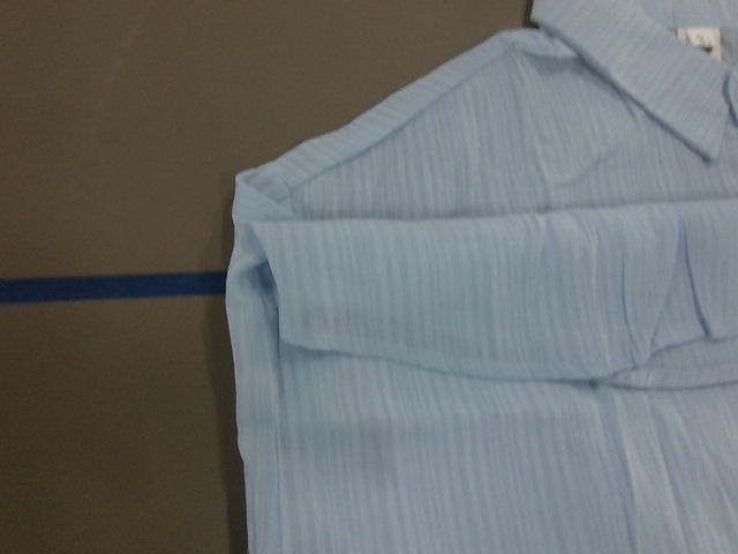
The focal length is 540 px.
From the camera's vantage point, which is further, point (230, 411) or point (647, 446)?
point (647, 446)

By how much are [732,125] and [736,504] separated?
0.187 meters

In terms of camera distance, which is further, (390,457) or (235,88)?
(235,88)

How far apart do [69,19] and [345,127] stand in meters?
0.127

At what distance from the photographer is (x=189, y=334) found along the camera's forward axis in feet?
0.694

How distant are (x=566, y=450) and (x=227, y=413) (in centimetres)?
13.9

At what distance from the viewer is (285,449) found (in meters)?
0.205

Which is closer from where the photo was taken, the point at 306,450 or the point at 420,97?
the point at 306,450

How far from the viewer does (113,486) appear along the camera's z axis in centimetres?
19.6

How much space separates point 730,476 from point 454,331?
13.9cm

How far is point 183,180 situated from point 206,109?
3.4 cm

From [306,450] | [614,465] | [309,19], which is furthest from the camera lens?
[309,19]

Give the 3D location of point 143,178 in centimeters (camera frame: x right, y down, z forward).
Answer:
(-9.3, -4.2, 22.1)

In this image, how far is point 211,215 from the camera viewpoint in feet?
0.730

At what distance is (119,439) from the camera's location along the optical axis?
19.9 centimetres

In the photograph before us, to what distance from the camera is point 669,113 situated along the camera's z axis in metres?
0.273

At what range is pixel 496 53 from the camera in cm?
26.3

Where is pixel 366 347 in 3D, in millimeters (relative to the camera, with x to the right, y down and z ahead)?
(-1, 28, 219)

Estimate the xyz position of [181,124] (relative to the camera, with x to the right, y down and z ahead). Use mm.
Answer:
(-80, -66, 228)

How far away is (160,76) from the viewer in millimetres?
231

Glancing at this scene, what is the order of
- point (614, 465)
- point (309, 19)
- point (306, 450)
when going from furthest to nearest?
point (309, 19), point (614, 465), point (306, 450)

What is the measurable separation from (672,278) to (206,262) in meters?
0.212

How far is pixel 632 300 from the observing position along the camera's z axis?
0.808ft
